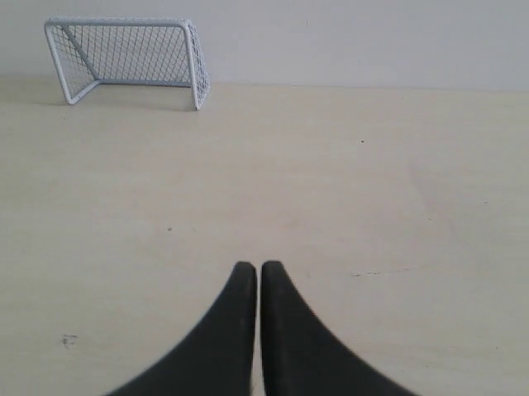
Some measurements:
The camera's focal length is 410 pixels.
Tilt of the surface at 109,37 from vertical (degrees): 9
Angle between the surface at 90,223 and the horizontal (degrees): 0
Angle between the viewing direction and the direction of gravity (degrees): 52
